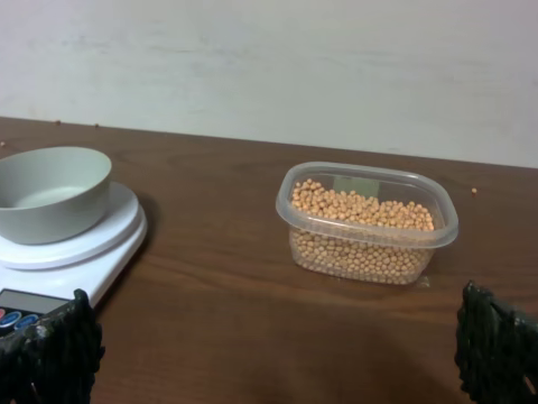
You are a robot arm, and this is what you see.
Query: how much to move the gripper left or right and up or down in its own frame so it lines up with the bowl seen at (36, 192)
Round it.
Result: 0.24m to the left, 0.08m down
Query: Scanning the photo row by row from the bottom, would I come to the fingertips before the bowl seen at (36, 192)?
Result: yes
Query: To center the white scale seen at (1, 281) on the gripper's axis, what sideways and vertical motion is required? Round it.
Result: 0.22m to the left, 0.11m down
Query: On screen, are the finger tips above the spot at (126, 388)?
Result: yes
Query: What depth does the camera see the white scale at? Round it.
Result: about 0.30m
